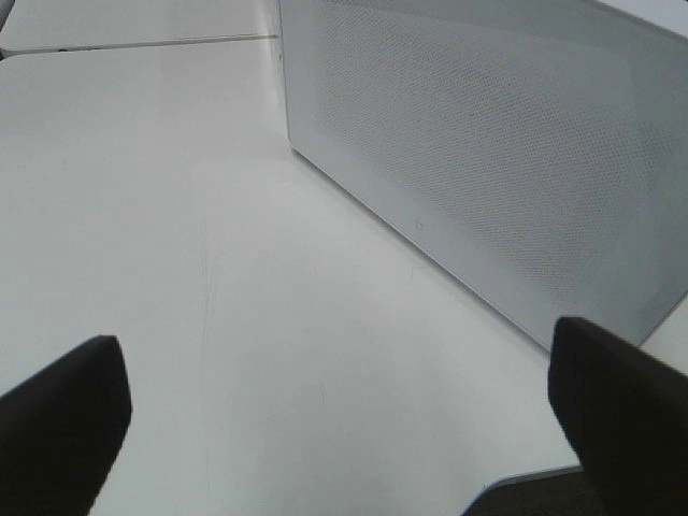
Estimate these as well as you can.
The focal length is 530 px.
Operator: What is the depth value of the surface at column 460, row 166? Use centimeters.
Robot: In camera coordinates, the surface at column 460, row 166 has a depth of 36.4 cm.
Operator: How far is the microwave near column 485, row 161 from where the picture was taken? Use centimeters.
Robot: From where the picture was taken, the microwave near column 485, row 161 is about 34.4 cm away.
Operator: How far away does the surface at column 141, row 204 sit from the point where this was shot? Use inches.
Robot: The surface at column 141, row 204 is at a depth of 19.7 in.
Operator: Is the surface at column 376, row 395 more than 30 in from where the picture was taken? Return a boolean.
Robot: False
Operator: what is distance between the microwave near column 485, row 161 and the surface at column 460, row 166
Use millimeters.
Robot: Measured in 3D, the distance from the microwave near column 485, row 161 to the surface at column 460, row 166 is 23 mm.
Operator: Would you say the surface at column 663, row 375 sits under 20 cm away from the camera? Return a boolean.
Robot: True
